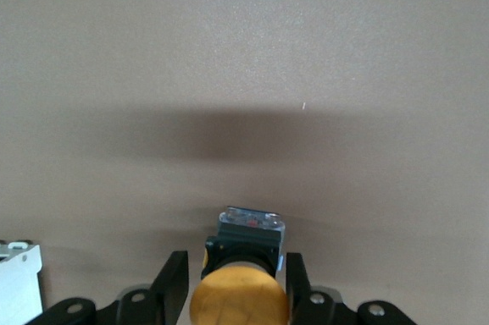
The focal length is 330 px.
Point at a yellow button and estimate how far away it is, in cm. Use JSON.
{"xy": [238, 303], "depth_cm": 12.4}
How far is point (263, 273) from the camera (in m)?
0.13
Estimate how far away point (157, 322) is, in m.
0.10
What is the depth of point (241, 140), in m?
0.19
